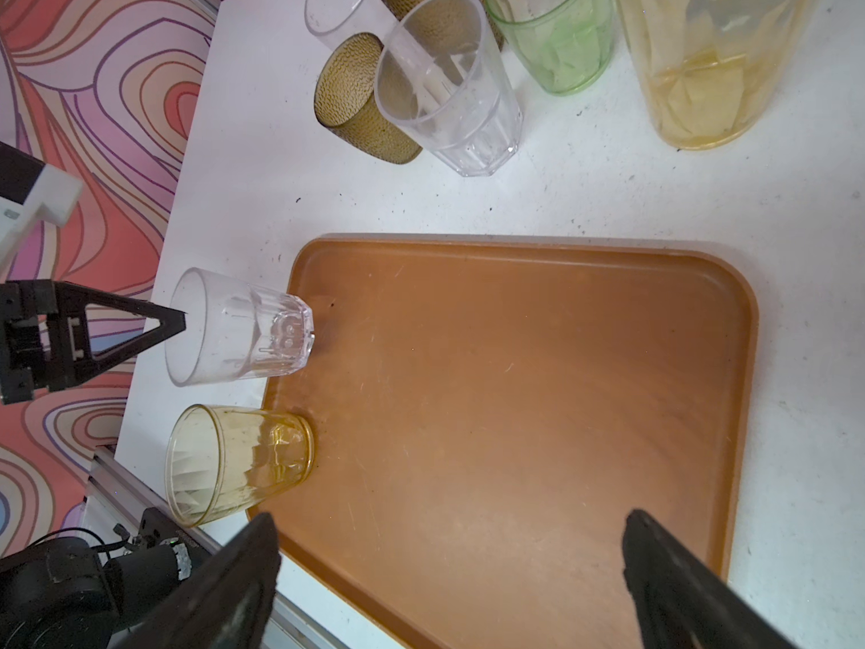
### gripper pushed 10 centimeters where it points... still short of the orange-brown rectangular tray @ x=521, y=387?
yep

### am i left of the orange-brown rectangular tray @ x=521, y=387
yep

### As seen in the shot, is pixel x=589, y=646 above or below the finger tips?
below

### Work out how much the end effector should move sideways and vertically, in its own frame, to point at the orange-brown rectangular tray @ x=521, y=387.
right: 5.5 centimeters and down: 7.2 centimeters

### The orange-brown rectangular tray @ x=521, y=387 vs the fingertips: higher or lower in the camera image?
higher

